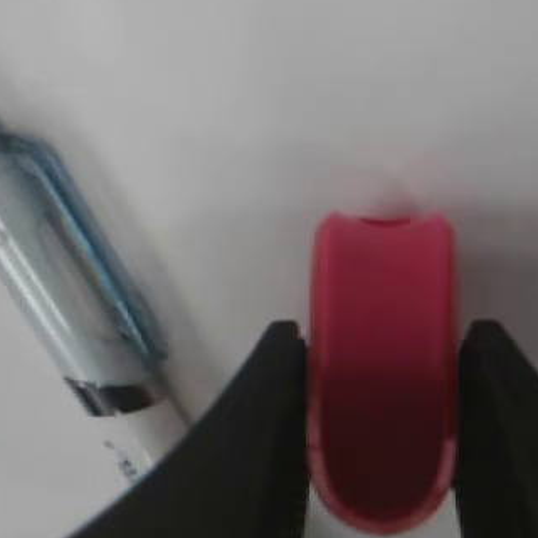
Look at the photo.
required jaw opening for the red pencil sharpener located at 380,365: 0.02 m
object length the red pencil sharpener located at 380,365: 0.04 m
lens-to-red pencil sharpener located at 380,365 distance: 0.10 m
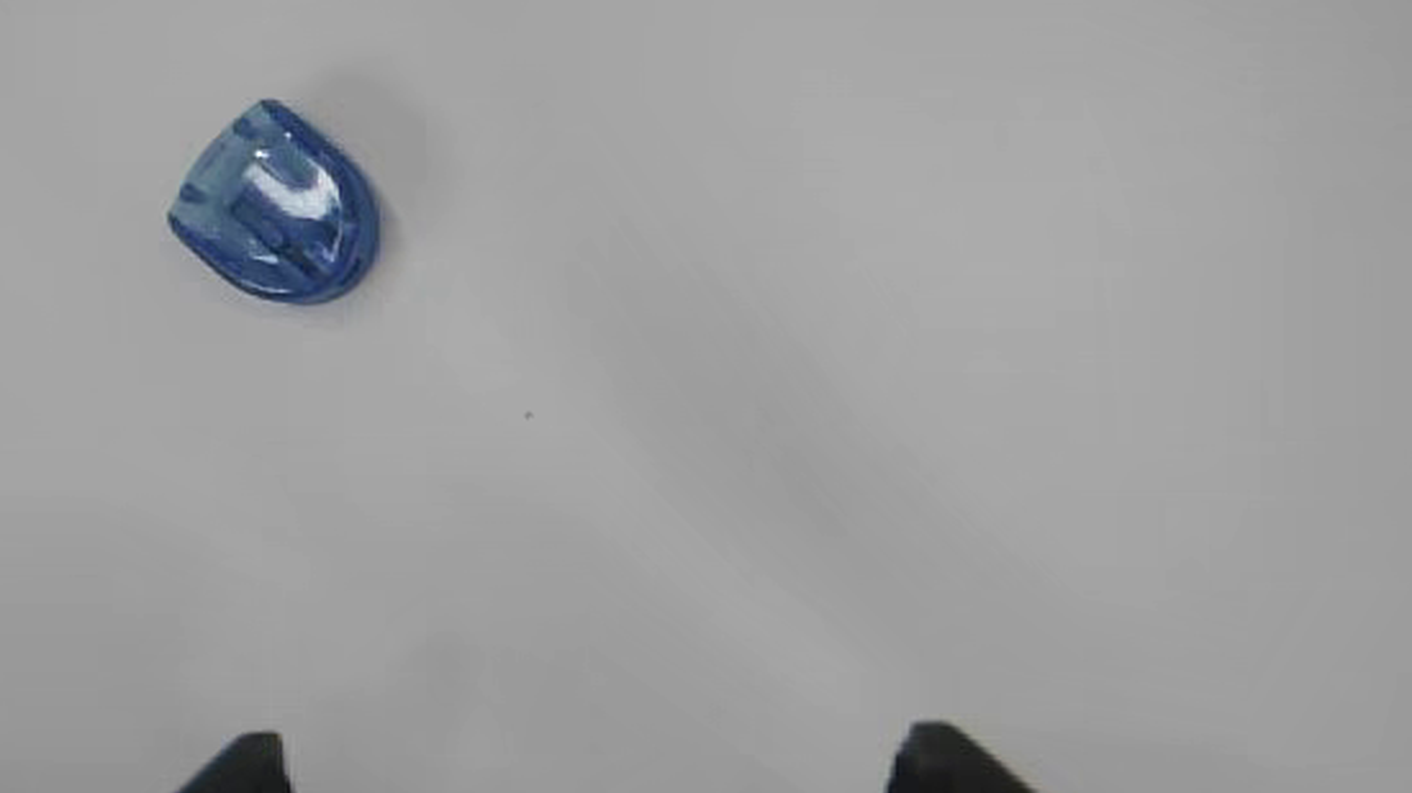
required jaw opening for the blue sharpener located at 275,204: 0.04 m
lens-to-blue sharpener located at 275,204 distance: 0.27 m
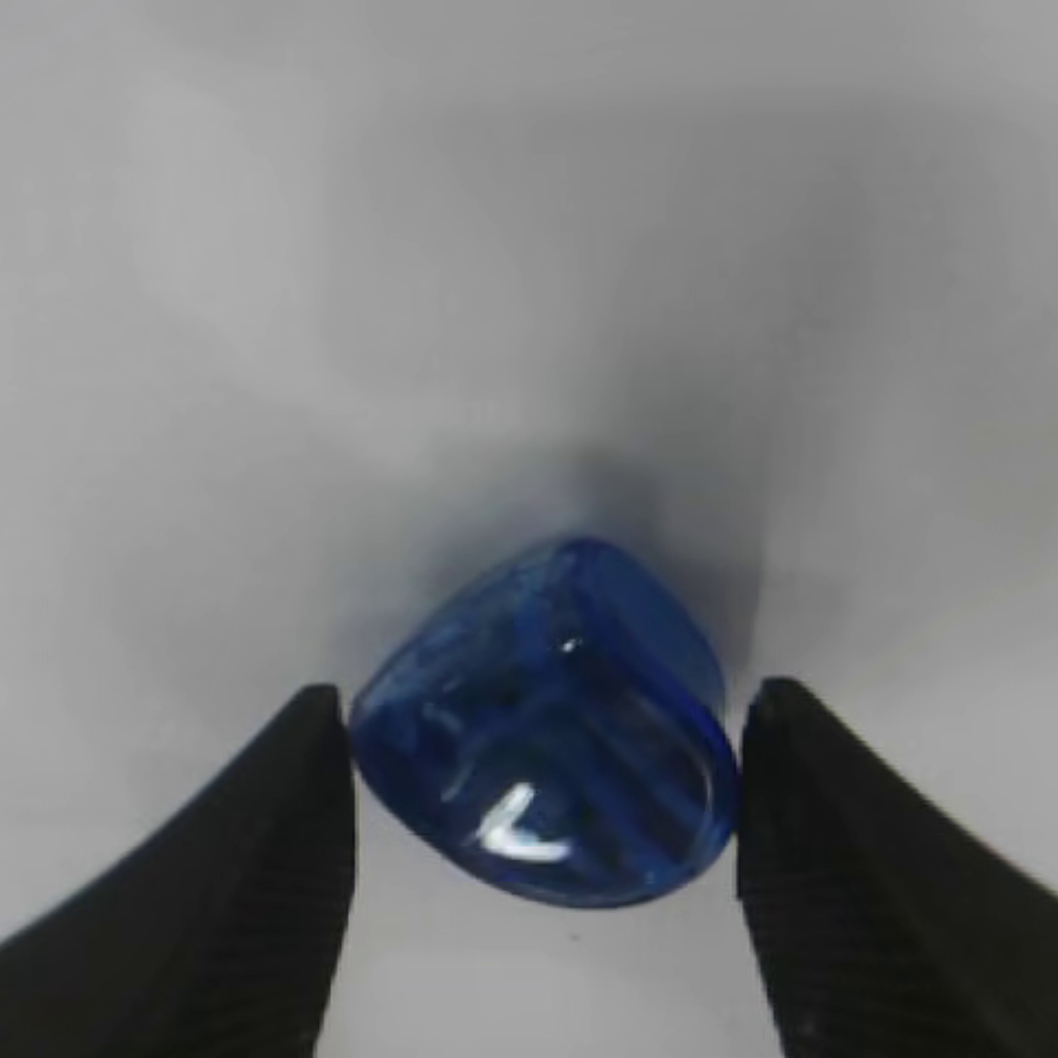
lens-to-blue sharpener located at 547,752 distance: 0.12 m
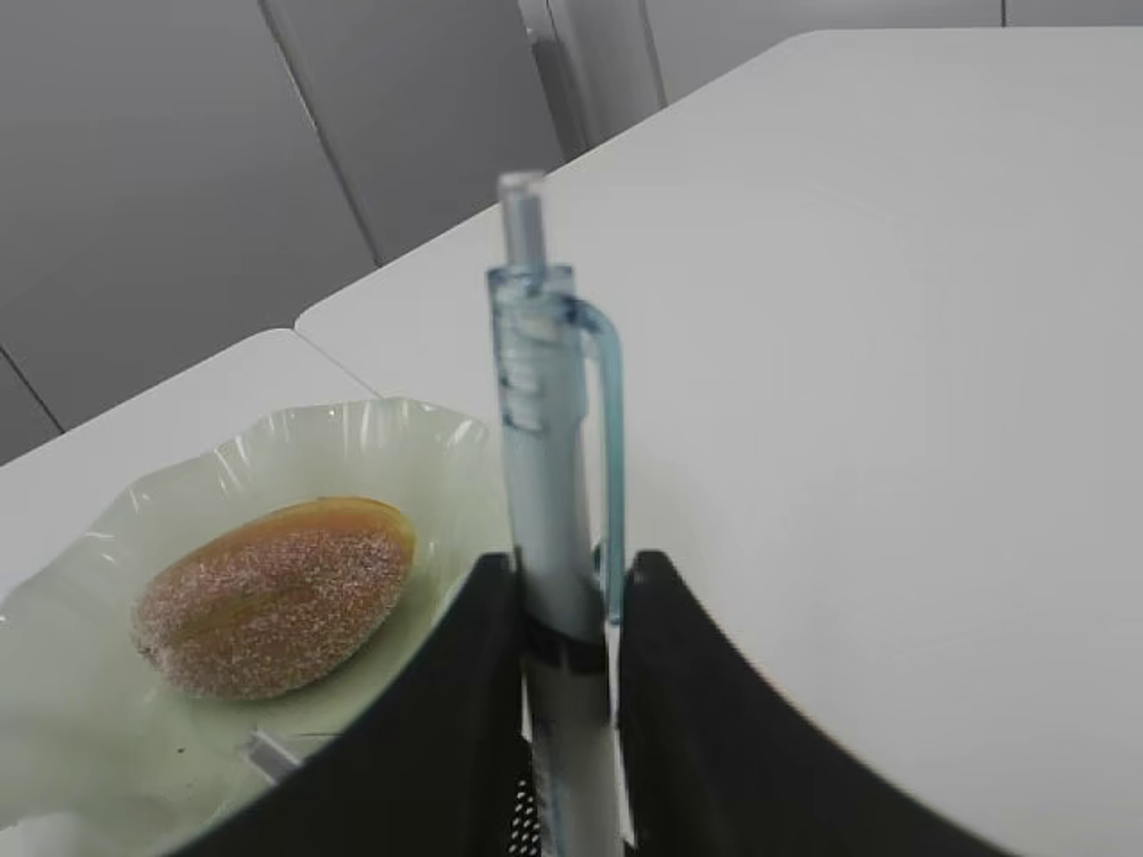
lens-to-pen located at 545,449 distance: 0.10 m
